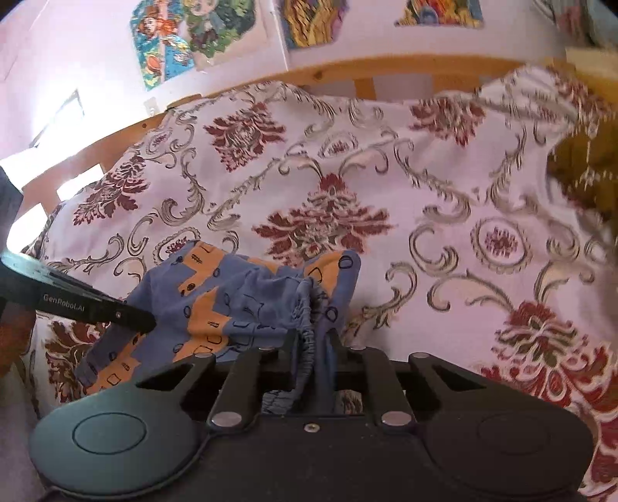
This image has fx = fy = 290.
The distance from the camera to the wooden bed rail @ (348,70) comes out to 0.578m.
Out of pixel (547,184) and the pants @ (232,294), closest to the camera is the pants @ (232,294).
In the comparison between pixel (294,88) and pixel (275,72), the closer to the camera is pixel (294,88).
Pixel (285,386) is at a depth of 0.084m.
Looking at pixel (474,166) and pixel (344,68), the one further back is pixel (344,68).
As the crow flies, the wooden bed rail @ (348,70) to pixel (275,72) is 0.221m.
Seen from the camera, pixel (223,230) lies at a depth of 0.379m.
